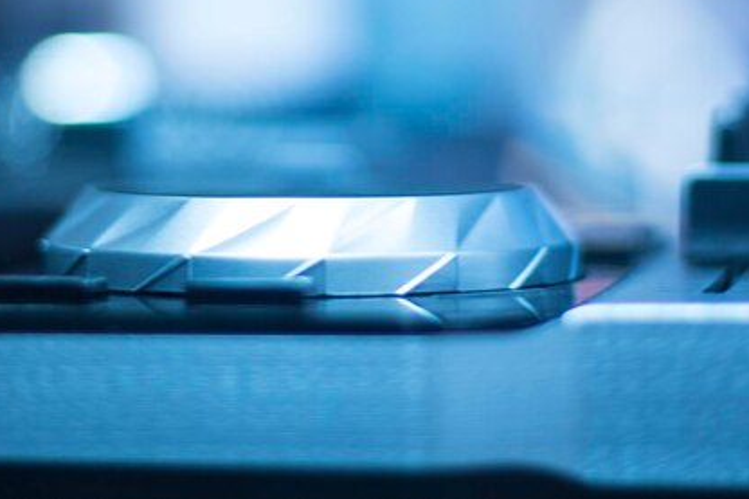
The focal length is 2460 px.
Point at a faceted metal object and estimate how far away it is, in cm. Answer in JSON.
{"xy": [315, 240], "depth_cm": 56.0}
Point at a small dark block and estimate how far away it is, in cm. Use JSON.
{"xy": [38, 289], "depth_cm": 54.5}
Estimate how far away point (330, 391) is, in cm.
52.0
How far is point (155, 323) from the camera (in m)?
0.526
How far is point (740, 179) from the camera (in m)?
0.653
